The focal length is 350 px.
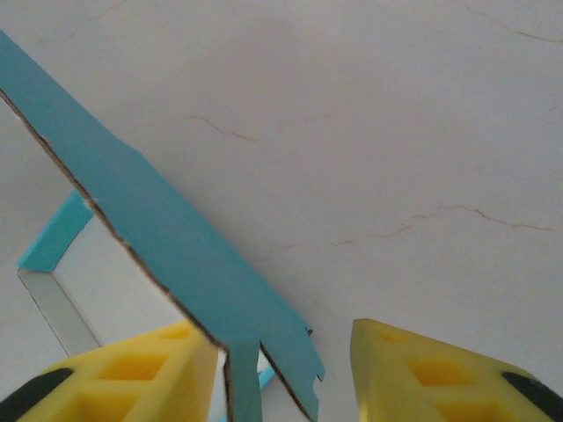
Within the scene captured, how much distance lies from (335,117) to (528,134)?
0.149m

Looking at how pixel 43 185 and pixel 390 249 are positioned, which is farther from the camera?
pixel 43 185

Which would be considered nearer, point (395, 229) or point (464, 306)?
point (464, 306)

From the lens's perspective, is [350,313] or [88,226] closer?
[350,313]

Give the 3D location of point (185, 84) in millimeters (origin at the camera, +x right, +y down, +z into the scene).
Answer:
(-96, -128, 349)

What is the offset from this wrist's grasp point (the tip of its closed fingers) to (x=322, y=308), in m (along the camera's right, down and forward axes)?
(0.029, 0.036, 0.155)

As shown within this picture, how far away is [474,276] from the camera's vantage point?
237 millimetres

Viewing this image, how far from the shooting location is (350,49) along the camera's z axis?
0.324 m

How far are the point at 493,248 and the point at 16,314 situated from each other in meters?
0.386

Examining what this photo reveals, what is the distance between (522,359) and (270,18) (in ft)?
1.200

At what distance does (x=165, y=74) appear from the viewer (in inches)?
14.16

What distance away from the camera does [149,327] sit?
10.56 inches

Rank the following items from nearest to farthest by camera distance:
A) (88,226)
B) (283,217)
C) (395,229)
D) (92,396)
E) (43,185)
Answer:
1. (92,396)
2. (395,229)
3. (283,217)
4. (88,226)
5. (43,185)

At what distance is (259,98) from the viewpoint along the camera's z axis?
32.5 cm

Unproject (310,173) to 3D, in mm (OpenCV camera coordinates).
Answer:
(25, -31, 288)

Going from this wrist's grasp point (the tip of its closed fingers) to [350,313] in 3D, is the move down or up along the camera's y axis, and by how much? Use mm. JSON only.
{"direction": "down", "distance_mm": 39}

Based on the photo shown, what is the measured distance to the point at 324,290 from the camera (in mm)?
253

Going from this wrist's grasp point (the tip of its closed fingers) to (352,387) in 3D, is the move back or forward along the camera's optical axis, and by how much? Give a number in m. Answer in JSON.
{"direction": "forward", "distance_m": 0.134}

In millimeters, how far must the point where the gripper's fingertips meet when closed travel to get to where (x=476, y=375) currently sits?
47

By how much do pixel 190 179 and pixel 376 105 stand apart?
17.5cm

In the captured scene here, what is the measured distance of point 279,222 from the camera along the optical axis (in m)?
0.278

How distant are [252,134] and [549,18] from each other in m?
0.273

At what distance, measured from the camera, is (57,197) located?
0.330 metres

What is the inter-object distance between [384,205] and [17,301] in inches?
12.73

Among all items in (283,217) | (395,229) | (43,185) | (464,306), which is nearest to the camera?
(464,306)

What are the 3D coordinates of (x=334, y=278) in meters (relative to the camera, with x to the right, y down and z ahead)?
(0.040, 0.050, 0.255)

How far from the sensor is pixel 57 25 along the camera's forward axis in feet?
1.398
